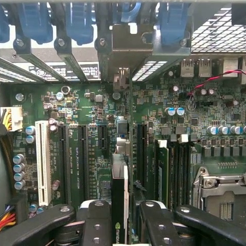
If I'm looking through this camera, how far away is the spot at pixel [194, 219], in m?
That's 0.094 m.

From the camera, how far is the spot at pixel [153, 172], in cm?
That's 21.8 cm.

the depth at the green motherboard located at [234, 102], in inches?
That's 8.3 in.

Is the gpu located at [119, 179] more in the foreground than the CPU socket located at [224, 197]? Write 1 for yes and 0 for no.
1

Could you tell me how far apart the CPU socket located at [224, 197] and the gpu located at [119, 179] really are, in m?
approx 0.154 m

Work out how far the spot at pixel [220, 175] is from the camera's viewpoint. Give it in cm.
Looks like 22.6 cm.

